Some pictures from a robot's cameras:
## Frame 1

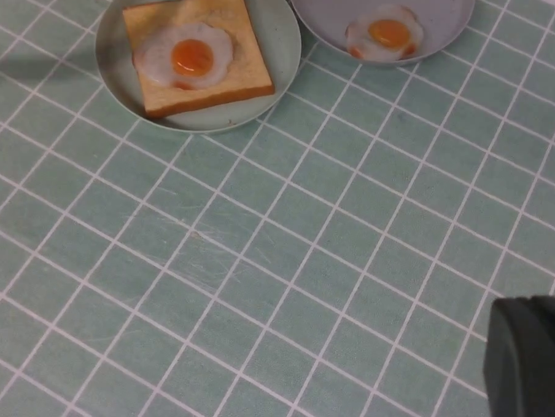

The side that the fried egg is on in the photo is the left.
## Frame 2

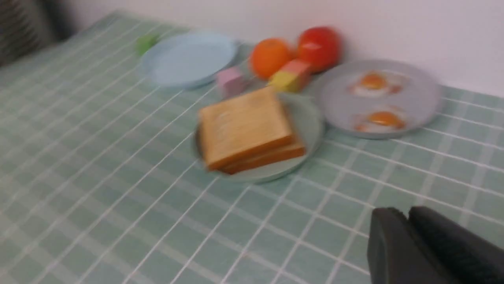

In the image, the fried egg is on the right.
